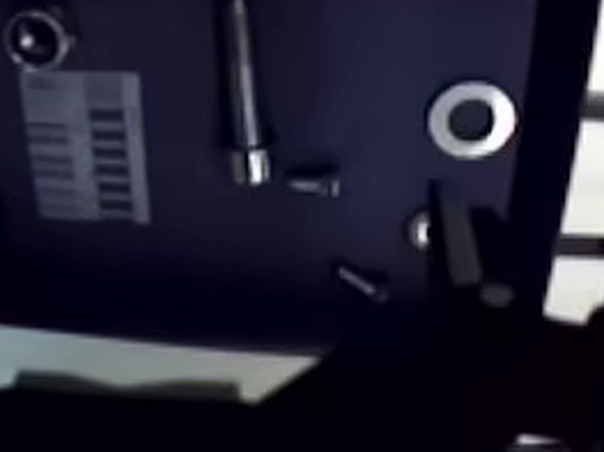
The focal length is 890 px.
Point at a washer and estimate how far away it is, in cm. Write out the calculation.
Location: (476, 90)
Opposite edges: (428, 120), (515, 120)
Size in pixels = 515 - 428 = 87 px
Actual size ≈ 2.4 cm
Distance = focal length × actual size / size in pixels = 890 × 2.4 / 87 = 24.6 cm
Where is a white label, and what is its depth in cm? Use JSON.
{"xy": [83, 129], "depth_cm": 24.4}
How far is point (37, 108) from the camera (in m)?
0.240
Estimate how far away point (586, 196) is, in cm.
26.4
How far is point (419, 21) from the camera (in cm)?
23.1
